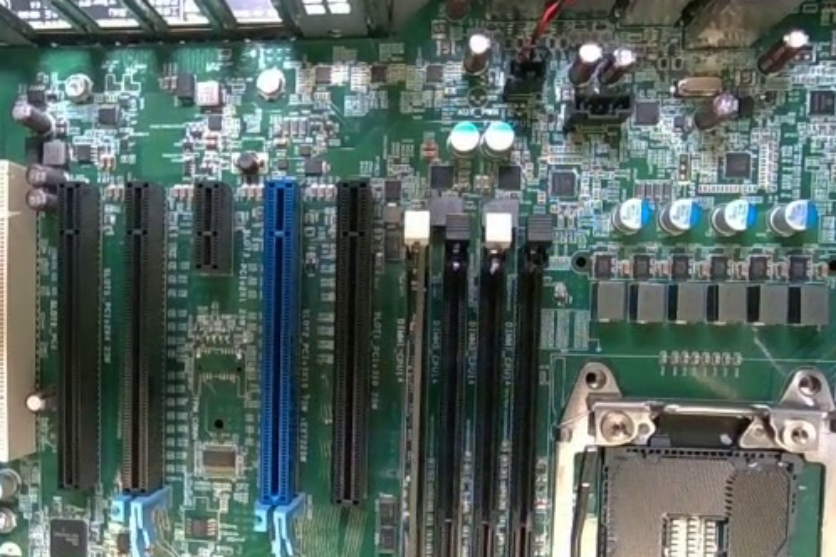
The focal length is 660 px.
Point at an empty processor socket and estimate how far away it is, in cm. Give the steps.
Pixel: (695, 551)
Endpoints: (600, 548), (785, 556)
Size in the image = sqrt((785 - 600)^2 + (556 - 548)^2) = 185 px
True size ≈ 4.9 cm
Distance from the camera = focal length * true size / size in the image = 660 * 4.9 / 185 = 17.5 cm
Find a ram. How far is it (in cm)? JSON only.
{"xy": [413, 415], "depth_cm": 18.6}
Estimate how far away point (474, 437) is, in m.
0.187
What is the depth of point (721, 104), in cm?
16.7
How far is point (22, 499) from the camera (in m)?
0.203
